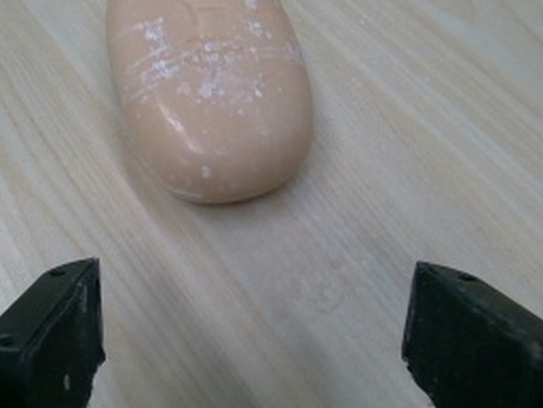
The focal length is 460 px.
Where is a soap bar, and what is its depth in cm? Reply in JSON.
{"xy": [212, 89], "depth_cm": 12.8}
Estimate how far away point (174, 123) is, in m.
0.13
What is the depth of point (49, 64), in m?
0.16
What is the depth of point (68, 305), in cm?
7.8
